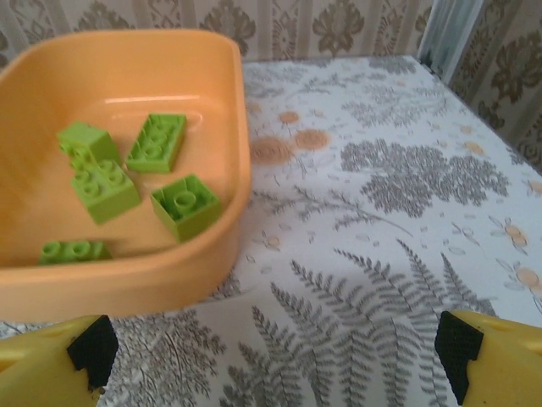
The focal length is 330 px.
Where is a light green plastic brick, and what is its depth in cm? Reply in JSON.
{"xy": [57, 252], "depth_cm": 17.4}
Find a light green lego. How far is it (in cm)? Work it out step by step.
Location: (106, 191)
Edges: (93, 166), (119, 215)
Size in the image = sqrt((119 - 93)**2 + (215 - 166)**2) = 55 px
Physical size ~ 3.8 cm
Distance = focal length * physical size / size in the image = 330 * 3.8 / 55 = 22.8 cm
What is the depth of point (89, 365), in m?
0.081
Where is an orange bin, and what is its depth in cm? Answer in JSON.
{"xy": [104, 80], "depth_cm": 29.2}
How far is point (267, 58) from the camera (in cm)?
43.5
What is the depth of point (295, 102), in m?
0.333
